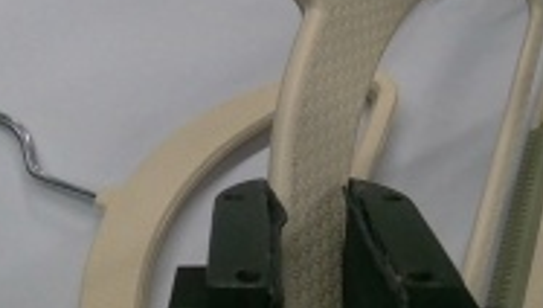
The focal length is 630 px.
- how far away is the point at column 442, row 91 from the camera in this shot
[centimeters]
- about 23.0cm
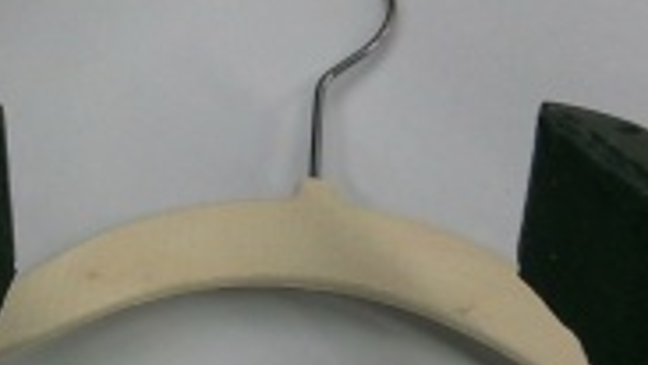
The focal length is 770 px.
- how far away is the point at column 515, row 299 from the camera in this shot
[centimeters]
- about 14.7cm
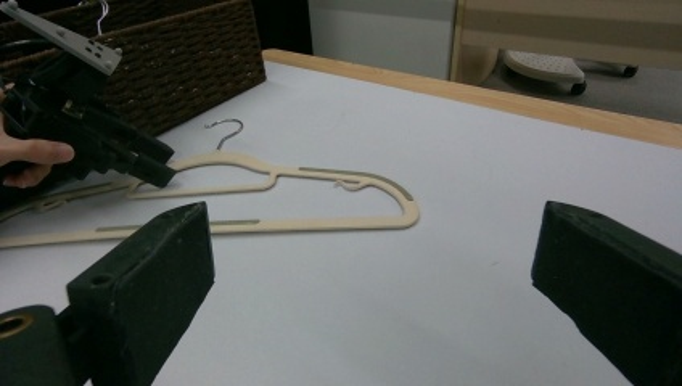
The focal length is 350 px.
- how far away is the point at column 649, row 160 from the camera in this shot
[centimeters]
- about 31.6cm
